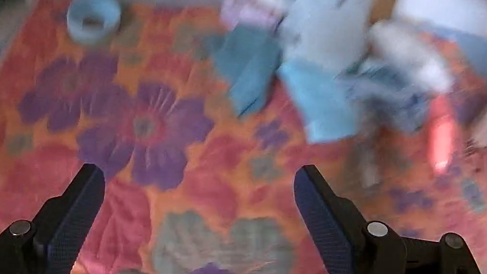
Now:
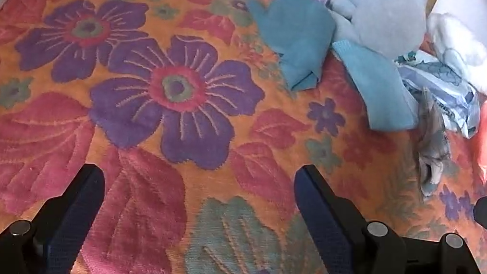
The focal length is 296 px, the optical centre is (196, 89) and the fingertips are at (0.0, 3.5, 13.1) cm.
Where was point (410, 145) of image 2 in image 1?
[351, 152]
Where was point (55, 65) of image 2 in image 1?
[49, 118]
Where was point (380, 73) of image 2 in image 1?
[322, 89]
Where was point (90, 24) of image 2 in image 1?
[73, 79]
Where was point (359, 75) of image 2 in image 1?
[303, 93]
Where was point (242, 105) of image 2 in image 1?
[196, 134]
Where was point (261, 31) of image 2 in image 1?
[216, 63]
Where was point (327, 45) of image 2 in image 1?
[271, 70]
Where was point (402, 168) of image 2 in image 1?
[343, 173]
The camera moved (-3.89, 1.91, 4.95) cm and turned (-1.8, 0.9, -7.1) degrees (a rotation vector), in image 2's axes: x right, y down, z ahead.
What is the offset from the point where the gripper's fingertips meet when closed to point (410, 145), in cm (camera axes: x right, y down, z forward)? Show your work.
Match in image 1: (351, 152)
Lens distortion: too large to triangulate
Depth ≈ 19.2 cm
Right of the camera ≈ 17.4 cm
Down from the camera ≈ 4.6 cm
Offset = (right, down, depth) - fingertips = (17.4, 4.6, 19.2) - (0.0, 3.5, 13.1) = (17.4, 1.1, 6.1) cm
Between the fingers? no
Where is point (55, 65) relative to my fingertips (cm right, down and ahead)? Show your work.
Match in image 1: (49, 118)
Lens distortion: too large to triangulate
Depth ≈ 19.2 cm
Right of the camera ≈ -9.9 cm
Down from the camera ≈ -1.7 cm
Offset = (right, down, depth) - fingertips = (-9.9, -1.7, 19.2) - (0.0, 3.5, 13.1) = (-9.9, -5.2, 6.1) cm
Between the fingers? no
